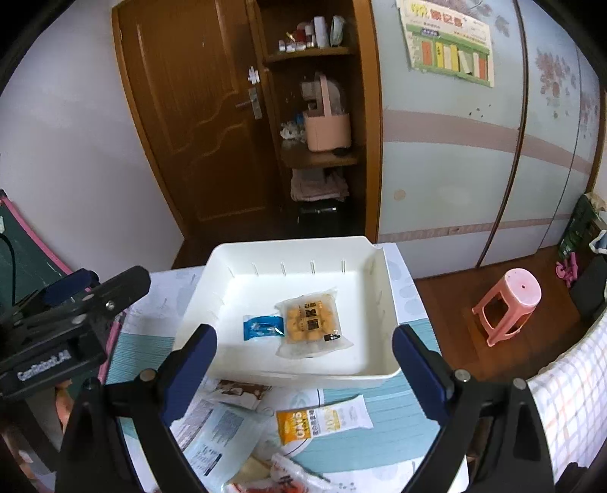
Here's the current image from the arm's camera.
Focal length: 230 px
> Along the viewing direction, how far away is the spot at pixel (x=242, y=113)? Answer in m. Format: JSON
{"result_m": 1.094}
> How far from the camera would you say the spot at pixel (x=280, y=97) is? Answer in m. Format: JSON
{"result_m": 1.033}
> Determine the additional camera distance of the spot at pixel (x=258, y=223) over the spot at pixel (x=268, y=161). Answer in m. Format: JSON
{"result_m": 0.323}
> Is distance camera to the spot at pixel (x=235, y=169) smaller than 2 m? Format: JSON
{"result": true}
> Not the pixel distance, the real one: how far is the spot at pixel (x=258, y=223) from the spot at pixel (x=235, y=169)? Answer in m. Format: JSON
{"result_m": 0.444}
